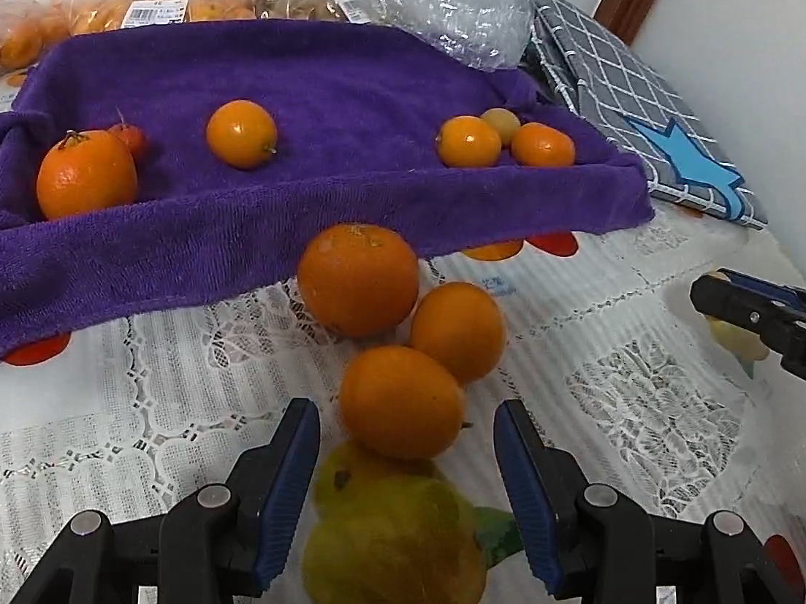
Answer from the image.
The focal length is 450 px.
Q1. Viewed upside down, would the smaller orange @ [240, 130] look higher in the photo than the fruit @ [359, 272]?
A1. no

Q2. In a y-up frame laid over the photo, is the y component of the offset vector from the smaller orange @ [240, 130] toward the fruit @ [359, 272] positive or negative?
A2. negative

